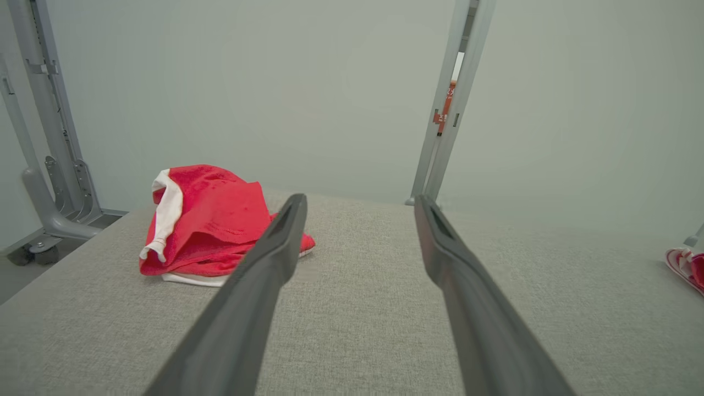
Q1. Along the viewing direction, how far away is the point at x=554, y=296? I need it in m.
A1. Approximately 0.306 m.

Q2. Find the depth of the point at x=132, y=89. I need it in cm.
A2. I'd say 68.0 cm.

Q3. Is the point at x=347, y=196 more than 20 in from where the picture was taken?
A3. Yes.

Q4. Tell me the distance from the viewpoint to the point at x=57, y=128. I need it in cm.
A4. It's 69.8 cm away.

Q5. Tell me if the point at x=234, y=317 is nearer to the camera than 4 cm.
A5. No.

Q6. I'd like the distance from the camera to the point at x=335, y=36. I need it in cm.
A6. Looks like 62.8 cm.

